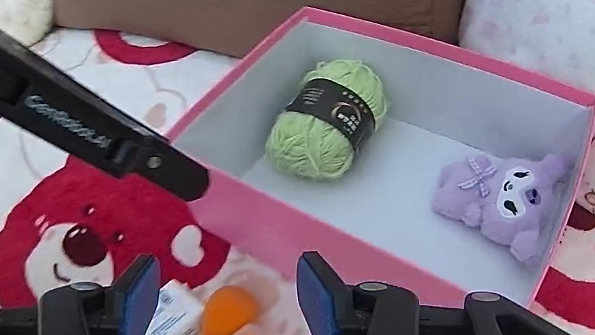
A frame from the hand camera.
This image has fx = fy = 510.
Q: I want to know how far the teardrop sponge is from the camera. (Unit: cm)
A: about 36.8 cm
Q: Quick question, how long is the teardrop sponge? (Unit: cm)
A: about 4.9 cm
